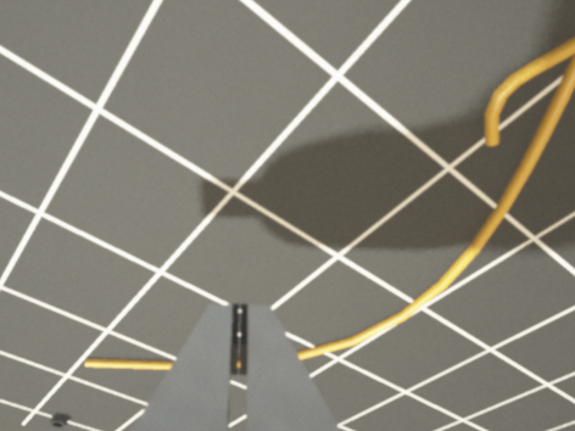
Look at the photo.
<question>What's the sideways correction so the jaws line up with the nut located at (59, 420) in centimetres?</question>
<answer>11.8 to the left</answer>
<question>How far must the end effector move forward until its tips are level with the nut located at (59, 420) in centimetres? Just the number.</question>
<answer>5.0</answer>
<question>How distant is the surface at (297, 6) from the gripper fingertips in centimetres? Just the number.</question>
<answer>9.3</answer>
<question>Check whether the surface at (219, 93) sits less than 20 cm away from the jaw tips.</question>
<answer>yep</answer>
